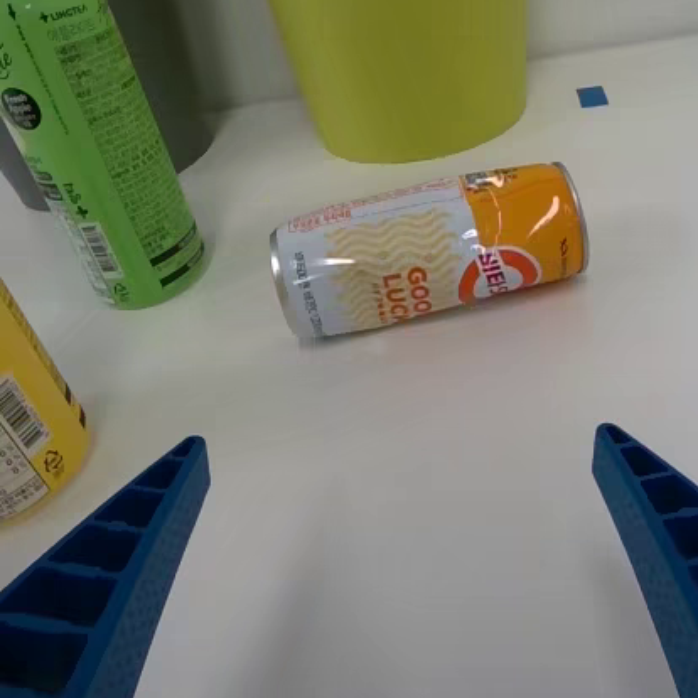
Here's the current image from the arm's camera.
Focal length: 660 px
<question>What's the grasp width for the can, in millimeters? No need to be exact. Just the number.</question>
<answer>56</answer>
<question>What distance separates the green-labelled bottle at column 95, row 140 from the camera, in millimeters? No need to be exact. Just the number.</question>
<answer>300</answer>
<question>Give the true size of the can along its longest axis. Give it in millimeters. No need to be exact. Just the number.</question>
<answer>131</answer>
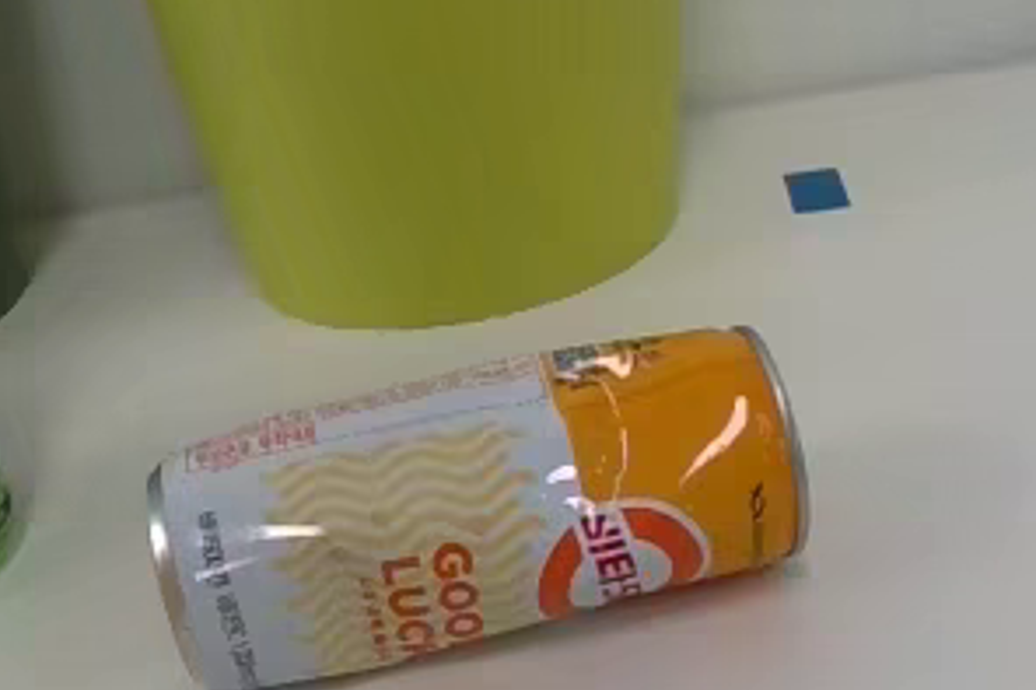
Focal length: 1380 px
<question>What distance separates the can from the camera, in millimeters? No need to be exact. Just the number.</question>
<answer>275</answer>
